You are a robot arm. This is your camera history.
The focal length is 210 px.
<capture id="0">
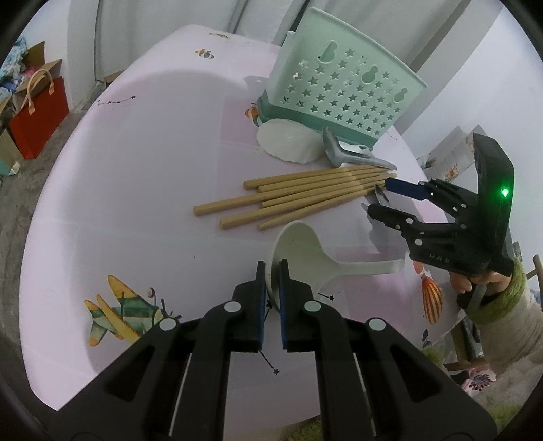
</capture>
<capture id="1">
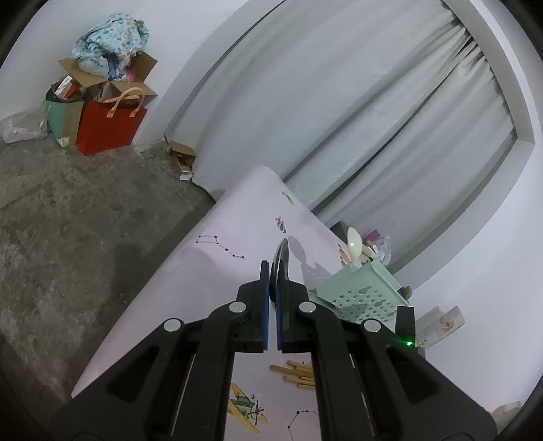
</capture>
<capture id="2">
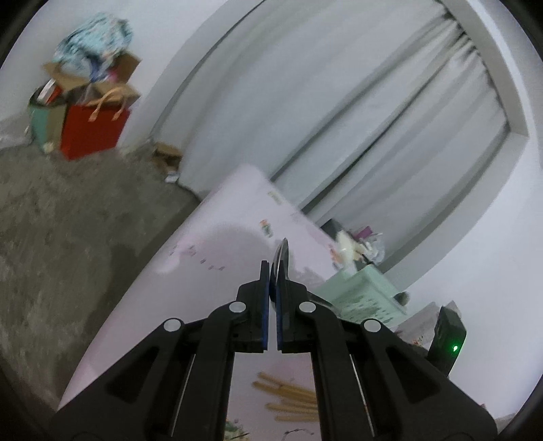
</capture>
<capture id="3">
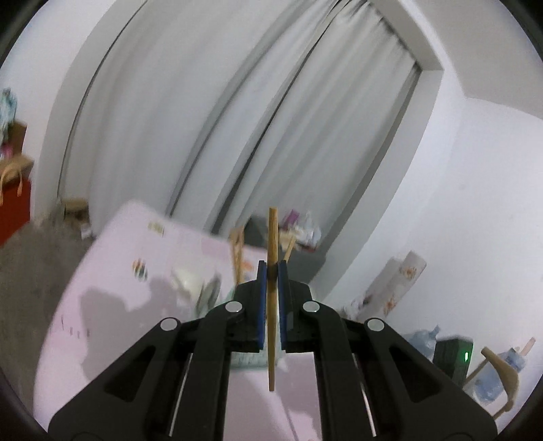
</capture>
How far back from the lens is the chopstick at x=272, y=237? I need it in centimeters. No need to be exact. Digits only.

13

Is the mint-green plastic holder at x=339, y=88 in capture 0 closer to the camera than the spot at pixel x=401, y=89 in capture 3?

yes

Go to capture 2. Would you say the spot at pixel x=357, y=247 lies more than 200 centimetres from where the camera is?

no

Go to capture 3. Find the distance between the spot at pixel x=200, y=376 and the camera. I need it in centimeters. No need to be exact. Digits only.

4

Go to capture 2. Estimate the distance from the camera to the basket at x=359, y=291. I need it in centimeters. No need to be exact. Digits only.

27

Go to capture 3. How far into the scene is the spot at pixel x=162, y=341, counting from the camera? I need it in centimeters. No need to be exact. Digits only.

5

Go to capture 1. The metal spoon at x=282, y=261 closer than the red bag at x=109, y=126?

yes

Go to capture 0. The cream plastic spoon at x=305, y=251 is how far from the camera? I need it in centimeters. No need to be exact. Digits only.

13

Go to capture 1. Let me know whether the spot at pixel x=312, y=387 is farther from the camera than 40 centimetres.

no

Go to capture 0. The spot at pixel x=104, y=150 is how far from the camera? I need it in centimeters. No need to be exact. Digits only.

13

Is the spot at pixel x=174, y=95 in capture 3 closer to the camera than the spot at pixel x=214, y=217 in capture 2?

no

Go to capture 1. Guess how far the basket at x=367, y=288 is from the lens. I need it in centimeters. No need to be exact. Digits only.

30

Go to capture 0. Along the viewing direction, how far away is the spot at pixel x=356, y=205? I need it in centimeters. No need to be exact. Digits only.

20

